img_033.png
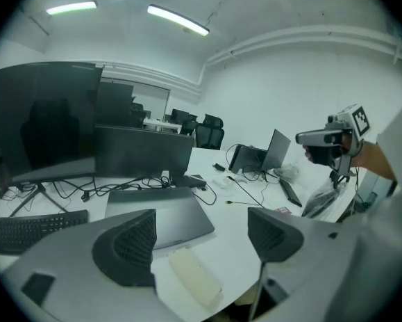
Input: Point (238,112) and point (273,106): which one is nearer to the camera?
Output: point (273,106)
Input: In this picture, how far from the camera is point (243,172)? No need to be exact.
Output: approx. 35 in
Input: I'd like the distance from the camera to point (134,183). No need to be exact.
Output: approx. 18 in
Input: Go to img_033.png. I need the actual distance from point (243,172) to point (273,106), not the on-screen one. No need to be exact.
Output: approx. 55 in
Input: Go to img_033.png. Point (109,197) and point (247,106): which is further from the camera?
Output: point (247,106)
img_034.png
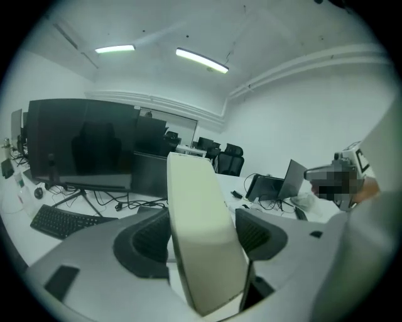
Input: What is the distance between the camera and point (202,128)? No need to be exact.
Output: approx. 139 in
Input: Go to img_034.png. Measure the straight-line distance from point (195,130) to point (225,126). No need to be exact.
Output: approx. 46 in
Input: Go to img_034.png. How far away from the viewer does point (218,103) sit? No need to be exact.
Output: approx. 125 in
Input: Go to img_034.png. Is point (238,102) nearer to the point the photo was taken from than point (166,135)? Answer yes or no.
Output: no
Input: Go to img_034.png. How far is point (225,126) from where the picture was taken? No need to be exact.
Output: approx. 135 in
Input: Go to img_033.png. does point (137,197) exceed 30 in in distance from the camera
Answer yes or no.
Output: no
